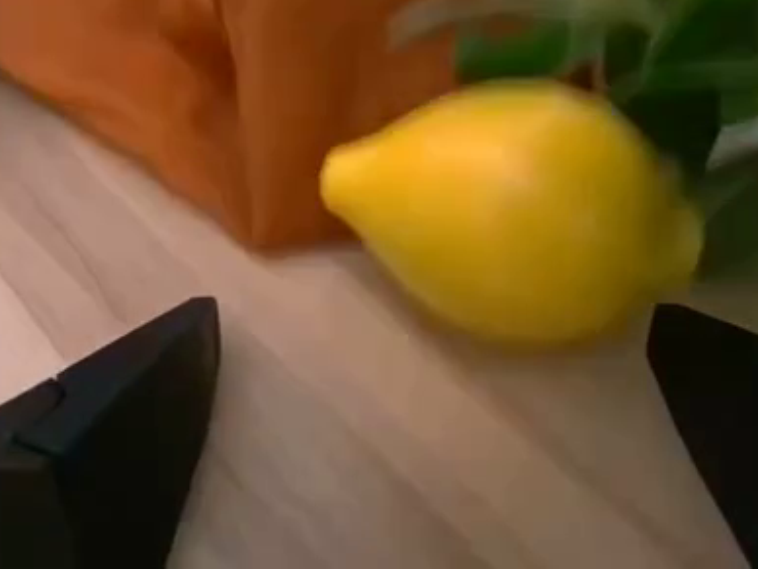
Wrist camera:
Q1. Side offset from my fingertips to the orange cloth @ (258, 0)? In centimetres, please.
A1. The horizontal offset in the image from the tool tip to the orange cloth @ (258, 0) is 3.1 cm to the left.

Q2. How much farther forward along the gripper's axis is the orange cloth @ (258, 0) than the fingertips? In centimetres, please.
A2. Projected onto the approach axis, the distance from the fingertips to the orange cloth @ (258, 0) comes to 2.5 cm.

